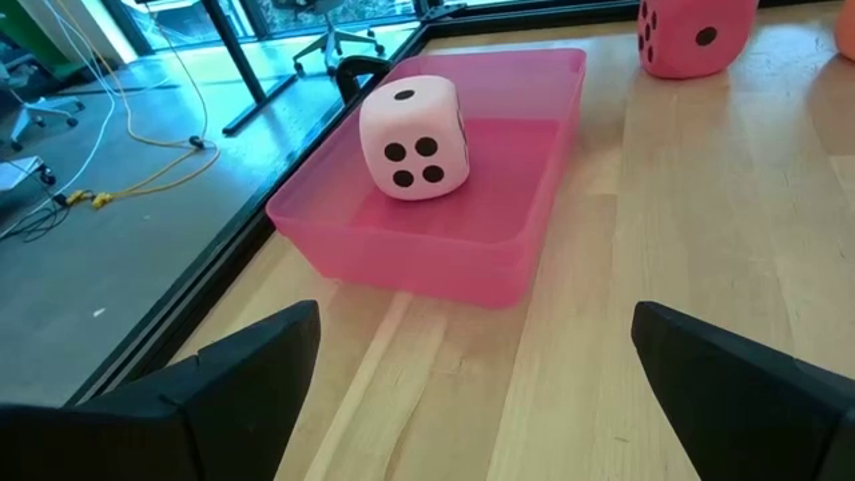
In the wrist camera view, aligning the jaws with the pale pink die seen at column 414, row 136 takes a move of 23 mm left and 20 mm up.
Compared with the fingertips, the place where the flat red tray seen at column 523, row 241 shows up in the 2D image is higher.
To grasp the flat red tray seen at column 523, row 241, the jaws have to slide right.
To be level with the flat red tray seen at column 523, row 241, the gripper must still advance 124 mm.
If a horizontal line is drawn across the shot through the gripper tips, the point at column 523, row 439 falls below it.
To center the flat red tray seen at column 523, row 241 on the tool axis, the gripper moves 39 mm right and 23 mm down.
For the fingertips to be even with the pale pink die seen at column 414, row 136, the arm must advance 237 mm.
